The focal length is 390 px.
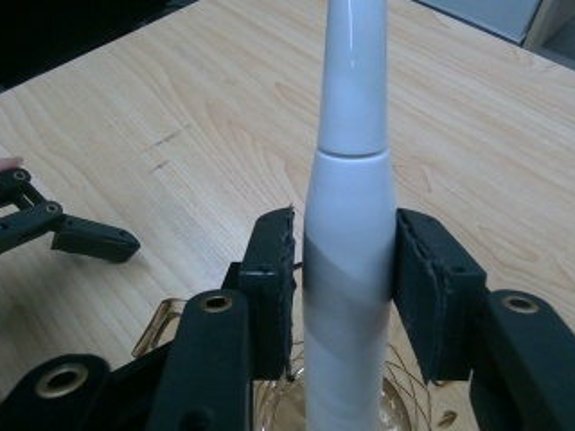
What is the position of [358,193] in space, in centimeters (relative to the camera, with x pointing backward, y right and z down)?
(-8.0, 1.5, -0.5)

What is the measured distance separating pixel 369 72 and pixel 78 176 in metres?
0.260

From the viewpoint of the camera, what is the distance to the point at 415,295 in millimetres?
81

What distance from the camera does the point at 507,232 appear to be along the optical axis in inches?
9.00

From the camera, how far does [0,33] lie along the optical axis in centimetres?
110.5

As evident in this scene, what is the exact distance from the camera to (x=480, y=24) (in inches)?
48.08

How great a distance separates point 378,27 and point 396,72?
270 millimetres

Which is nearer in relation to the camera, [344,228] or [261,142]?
[344,228]

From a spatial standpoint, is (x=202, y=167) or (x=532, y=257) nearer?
(x=532, y=257)

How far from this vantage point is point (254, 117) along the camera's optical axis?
0.300 metres

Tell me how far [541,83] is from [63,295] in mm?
372

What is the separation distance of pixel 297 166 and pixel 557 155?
0.595ft

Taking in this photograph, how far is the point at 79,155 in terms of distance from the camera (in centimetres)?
29.1

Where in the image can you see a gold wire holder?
[398, 395]

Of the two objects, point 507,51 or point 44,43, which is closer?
point 507,51

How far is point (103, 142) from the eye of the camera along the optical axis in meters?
0.297

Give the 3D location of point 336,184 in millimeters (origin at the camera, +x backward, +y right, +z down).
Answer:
(-81, 10, -7)

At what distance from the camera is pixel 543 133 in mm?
270
